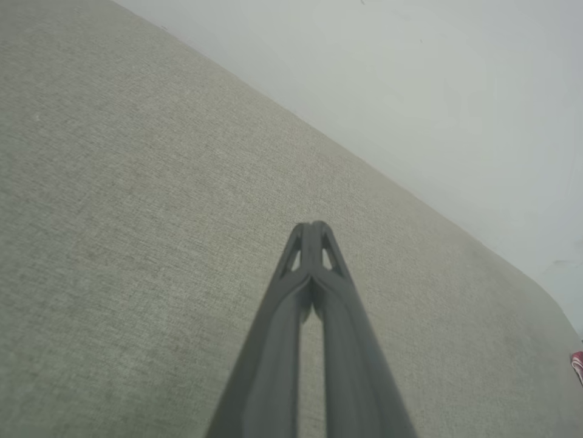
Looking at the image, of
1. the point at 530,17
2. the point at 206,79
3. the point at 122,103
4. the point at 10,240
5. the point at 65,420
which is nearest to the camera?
the point at 65,420

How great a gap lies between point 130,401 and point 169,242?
0.292ft

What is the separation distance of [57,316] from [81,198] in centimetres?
7.2

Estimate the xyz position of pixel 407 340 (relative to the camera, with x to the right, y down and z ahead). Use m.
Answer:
(0.102, 0.107, 0.256)

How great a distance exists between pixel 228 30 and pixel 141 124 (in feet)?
1.255

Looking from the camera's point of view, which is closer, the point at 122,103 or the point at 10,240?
the point at 10,240

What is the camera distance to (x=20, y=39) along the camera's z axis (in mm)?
248

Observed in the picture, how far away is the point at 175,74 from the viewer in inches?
12.90

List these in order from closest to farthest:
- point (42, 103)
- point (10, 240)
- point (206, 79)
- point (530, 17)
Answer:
1. point (10, 240)
2. point (42, 103)
3. point (206, 79)
4. point (530, 17)

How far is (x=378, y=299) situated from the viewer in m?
0.266

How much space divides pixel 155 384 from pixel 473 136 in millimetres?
660

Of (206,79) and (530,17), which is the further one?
(530,17)

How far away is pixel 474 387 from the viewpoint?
0.265 metres

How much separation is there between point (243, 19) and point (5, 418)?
582 mm

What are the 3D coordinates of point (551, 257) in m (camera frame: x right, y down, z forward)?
(0.723, 0.108, 0.746)

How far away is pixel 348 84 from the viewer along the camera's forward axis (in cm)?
55.3

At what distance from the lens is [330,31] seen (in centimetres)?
50.2

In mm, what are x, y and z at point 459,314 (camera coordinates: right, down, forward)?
(187, 108, 317)

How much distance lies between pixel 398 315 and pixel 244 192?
0.580 feet

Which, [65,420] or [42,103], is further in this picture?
[42,103]

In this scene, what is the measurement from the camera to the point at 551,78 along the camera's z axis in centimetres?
47.9

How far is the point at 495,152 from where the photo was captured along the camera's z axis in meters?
0.587

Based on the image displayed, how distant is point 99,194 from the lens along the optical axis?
0.198 metres
